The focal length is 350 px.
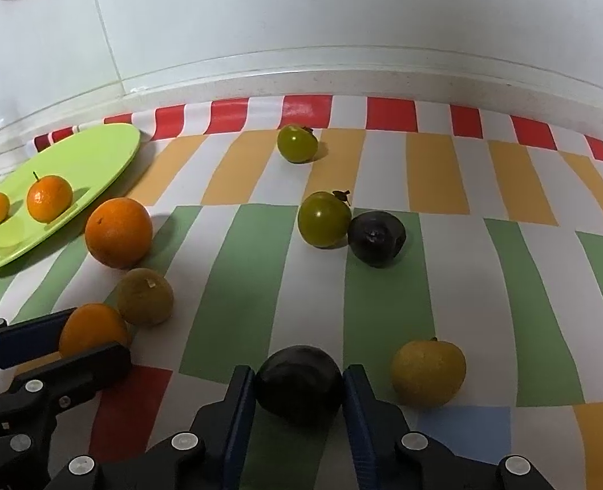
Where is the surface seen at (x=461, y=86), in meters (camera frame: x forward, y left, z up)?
(0.267, -0.141, 0.144)

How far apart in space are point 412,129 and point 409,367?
8.68 inches

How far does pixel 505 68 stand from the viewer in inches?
9.99

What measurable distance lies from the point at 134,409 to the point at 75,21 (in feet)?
1.28

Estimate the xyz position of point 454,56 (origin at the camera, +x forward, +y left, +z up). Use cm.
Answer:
(26.1, -13.5, 17.2)

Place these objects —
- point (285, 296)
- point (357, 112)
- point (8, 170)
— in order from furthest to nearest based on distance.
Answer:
point (8, 170)
point (357, 112)
point (285, 296)

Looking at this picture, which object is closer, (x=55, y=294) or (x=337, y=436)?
(x=337, y=436)

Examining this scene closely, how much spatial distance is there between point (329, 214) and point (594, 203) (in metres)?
0.20

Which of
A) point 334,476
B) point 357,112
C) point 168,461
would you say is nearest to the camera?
point 168,461

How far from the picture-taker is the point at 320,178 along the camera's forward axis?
229 millimetres

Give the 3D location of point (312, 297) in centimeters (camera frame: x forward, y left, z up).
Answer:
(15.8, -0.5, -2.4)

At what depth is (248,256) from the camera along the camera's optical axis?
18.2 cm

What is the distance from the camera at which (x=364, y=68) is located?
0.28 metres

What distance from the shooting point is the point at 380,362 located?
0.430ft

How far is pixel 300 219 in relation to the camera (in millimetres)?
177

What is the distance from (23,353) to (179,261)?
98mm

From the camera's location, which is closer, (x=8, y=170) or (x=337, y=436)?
(x=337, y=436)

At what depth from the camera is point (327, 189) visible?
0.22 meters

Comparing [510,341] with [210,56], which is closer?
[510,341]

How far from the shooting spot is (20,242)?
217mm

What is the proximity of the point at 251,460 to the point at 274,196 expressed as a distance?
0.15 m

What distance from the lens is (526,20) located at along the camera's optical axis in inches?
8.53
